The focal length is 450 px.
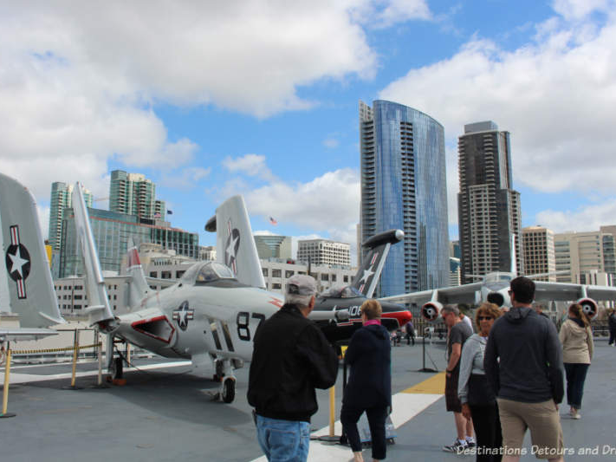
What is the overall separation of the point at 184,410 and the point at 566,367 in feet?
21.3

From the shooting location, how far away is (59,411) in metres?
7.99

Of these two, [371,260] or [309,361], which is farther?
[371,260]

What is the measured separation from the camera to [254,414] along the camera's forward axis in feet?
9.58

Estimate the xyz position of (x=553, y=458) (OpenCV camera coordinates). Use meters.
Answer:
(1.95, 1.81, 3.54)

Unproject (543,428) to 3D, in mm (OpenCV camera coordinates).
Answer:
(1826, 1532, 3459)

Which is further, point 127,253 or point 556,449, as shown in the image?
point 127,253

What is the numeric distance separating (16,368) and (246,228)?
868 cm

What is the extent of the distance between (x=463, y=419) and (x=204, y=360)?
522 cm

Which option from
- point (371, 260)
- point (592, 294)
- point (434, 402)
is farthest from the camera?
point (592, 294)

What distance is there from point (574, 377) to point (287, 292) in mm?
6131

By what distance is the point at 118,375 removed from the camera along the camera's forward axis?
11474mm

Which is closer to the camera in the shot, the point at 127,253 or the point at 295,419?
the point at 295,419

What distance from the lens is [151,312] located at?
423 inches

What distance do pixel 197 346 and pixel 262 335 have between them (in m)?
6.71

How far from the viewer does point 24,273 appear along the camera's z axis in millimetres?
11702

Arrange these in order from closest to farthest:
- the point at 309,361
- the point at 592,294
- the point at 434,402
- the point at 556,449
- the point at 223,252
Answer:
the point at 309,361 < the point at 556,449 < the point at 434,402 < the point at 223,252 < the point at 592,294

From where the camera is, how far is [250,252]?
46.1 ft

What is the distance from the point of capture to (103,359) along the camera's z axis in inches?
702

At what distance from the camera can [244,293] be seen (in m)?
8.34

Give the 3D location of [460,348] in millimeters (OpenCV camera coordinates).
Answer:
(1837, 1411, 5391)

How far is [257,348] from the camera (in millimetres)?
2873

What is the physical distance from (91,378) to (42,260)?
3574 millimetres
